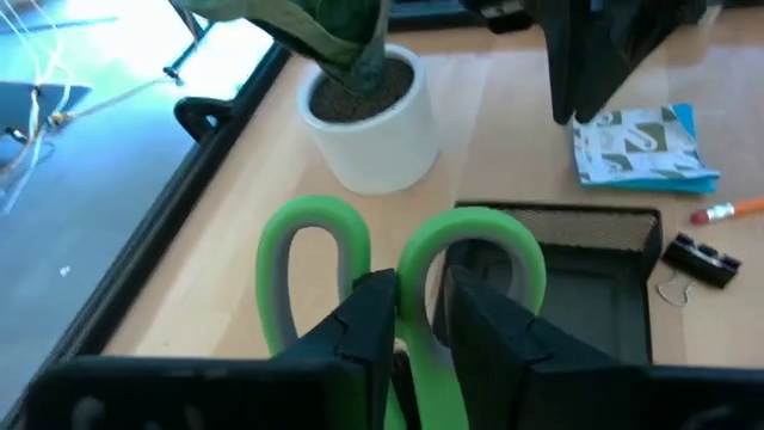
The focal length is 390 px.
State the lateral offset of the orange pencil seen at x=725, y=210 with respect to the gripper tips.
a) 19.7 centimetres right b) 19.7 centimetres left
a)
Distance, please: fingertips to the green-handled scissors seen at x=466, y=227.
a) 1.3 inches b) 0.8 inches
b)
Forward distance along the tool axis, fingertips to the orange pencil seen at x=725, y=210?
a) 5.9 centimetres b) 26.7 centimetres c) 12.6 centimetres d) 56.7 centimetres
c)
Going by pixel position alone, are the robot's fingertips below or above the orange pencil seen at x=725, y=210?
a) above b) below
b)
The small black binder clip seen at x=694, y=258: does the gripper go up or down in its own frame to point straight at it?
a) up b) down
b)
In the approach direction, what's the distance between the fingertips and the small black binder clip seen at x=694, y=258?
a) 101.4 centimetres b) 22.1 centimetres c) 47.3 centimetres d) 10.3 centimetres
d)
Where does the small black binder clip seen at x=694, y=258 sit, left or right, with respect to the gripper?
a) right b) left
a)
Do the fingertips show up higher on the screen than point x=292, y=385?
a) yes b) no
a)
